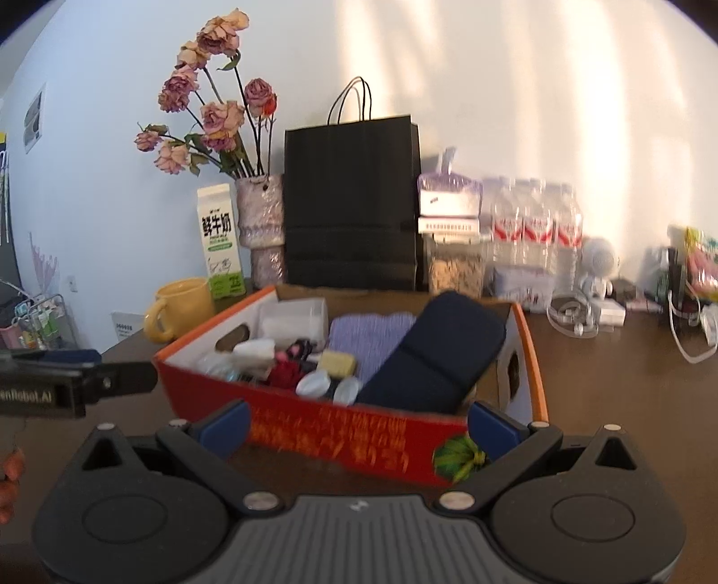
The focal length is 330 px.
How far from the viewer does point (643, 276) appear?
0.530 metres

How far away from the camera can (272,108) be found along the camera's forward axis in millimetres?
431

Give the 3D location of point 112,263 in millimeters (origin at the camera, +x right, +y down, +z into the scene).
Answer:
(-954, -234, 1011)

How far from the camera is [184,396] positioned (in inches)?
10.76

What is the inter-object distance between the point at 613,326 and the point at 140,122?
1342 millimetres

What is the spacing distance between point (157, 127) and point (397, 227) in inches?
23.21

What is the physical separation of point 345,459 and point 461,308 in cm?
15.3

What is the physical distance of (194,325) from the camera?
479 millimetres

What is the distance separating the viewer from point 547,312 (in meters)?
0.491

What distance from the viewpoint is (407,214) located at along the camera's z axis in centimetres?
54.1

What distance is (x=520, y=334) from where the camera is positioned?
0.980 ft

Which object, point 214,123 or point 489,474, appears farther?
point 214,123

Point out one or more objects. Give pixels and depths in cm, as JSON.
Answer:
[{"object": "seed jar", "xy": [456, 270], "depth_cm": 55.0}, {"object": "purple cloth", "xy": [373, 342], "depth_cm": 31.6}, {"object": "dark blue pouch", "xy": [440, 355], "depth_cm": 25.6}]

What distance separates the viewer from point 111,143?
2.654ft

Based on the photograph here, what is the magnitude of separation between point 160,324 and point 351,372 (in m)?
0.347

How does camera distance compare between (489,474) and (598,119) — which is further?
(598,119)

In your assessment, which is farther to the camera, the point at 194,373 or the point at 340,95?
the point at 340,95

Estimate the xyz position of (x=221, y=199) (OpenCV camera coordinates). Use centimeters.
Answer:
(-28.1, -25.2, 59.7)
